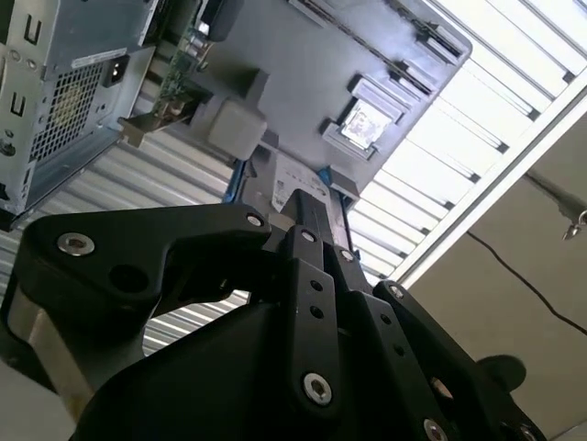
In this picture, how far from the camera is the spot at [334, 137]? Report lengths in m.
0.345 m
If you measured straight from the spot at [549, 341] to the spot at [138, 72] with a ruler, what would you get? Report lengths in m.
2.021 m
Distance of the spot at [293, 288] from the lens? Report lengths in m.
0.087 m
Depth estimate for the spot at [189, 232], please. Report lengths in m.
0.090 m
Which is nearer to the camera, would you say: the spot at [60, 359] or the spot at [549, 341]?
the spot at [60, 359]
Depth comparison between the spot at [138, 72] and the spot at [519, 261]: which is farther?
the spot at [519, 261]
